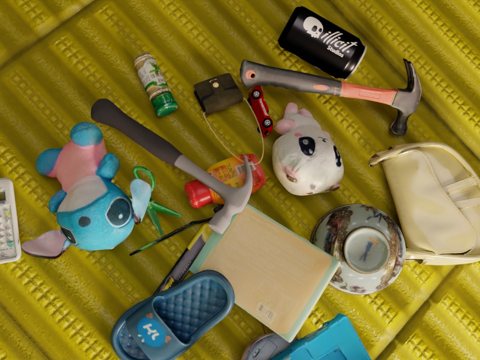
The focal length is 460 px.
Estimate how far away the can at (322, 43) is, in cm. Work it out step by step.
Endpoints: (286, 22), (359, 64)
Actual size ≈ 15.2 cm
Size in the image = √((359 − 286)² + (64 − 22)²) = 84 px
Distance from the camera = focal length × actual size / size in the image = 460 × 15.2 / 84 = 83.2 cm
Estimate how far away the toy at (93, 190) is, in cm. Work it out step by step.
Endpoints: (87, 122), (87, 251)
Actual size ≈ 20.1 cm
Size in the image = 251 − 122 = 129 px
Distance from the camera = focal length × actual size / size in the image = 460 × 20.1 / 129 = 71.7 cm
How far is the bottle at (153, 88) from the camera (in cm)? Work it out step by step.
Endpoints: (139, 54), (169, 114)
Actual size ≈ 11.6 cm
Size in the image = √((169 − 139)² + (114 − 54)²) = 67 px
Distance from the camera = focal length × actual size / size in the image = 460 × 11.6 / 67 = 79.6 cm
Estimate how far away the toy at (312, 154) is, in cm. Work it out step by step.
Endpoints: (294, 103), (294, 195)
Actual size ≈ 15.8 cm
Size in the image = 195 − 103 = 92 px
Distance from the camera = focal length × actual size / size in the image = 460 × 15.8 / 92 = 79.0 cm
